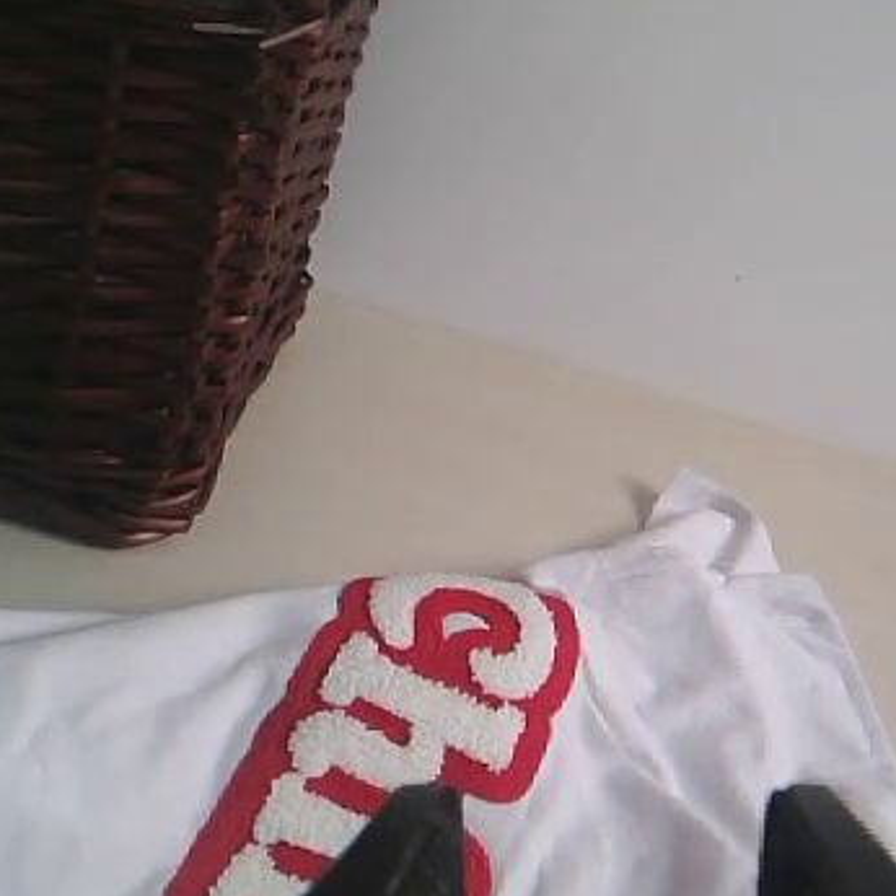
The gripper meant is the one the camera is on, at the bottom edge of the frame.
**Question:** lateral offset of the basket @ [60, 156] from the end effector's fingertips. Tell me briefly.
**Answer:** Close to 0.167 m left.

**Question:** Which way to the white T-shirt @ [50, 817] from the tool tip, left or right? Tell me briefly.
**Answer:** The answer is left.

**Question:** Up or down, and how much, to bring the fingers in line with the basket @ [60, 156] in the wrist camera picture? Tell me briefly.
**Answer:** Offset is 0.040 m up.

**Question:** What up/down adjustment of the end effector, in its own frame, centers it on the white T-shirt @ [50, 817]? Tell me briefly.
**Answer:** Move the gripper 0.131 m down.

